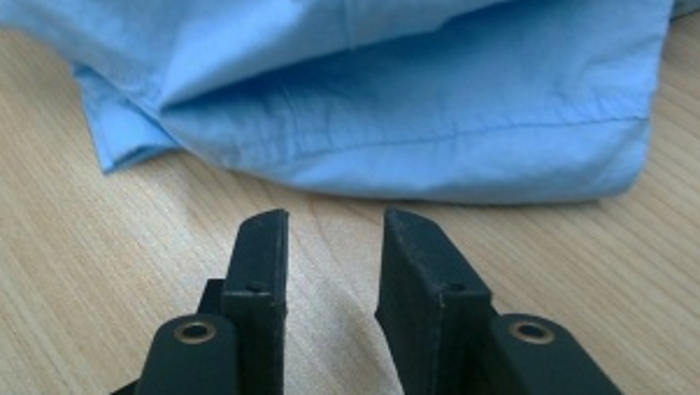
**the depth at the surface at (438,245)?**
around 9.0 centimeters

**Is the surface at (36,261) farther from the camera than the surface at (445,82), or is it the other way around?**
the surface at (445,82)

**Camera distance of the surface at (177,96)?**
around 13.4 centimeters

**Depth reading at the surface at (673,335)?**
around 13.8 centimeters

